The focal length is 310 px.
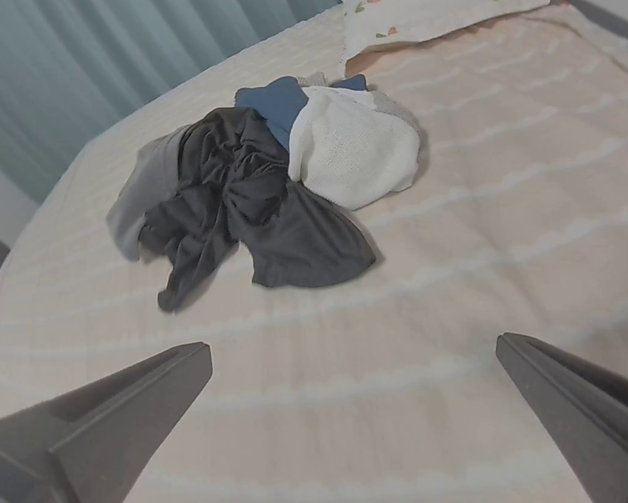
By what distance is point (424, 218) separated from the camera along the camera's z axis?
0.292 m

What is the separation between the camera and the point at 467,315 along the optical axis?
8.99 inches

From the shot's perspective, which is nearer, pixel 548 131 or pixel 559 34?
pixel 548 131

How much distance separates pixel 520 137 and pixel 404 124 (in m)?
0.132

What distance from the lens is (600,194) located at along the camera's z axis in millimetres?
211

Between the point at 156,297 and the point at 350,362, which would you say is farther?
the point at 156,297

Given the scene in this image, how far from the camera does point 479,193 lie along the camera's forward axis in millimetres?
276

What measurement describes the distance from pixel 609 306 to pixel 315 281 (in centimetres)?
24.9

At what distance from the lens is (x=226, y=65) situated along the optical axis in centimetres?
101.4

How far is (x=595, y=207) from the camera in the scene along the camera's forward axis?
0.209m

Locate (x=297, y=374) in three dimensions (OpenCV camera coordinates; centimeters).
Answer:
(-1.5, 10.7, 27.1)

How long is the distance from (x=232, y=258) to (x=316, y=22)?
2.885ft

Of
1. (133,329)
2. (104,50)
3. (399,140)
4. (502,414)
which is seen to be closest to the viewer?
(502,414)

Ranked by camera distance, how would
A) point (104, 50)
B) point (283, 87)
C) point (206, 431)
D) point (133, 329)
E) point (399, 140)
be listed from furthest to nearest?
point (104, 50) > point (133, 329) > point (283, 87) > point (399, 140) > point (206, 431)

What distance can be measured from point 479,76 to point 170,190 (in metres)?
0.477

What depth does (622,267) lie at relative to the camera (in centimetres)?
17.8

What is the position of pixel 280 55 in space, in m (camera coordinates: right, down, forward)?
(-0.106, -0.545, 0.779)

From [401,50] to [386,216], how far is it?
37.0 cm

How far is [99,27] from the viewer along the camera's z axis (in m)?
1.157

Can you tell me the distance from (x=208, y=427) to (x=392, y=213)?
275 millimetres

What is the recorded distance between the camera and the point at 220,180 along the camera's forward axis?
442 millimetres

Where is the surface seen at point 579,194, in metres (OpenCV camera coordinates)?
(0.238, -0.041, 0.222)

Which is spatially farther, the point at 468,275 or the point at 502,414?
the point at 468,275
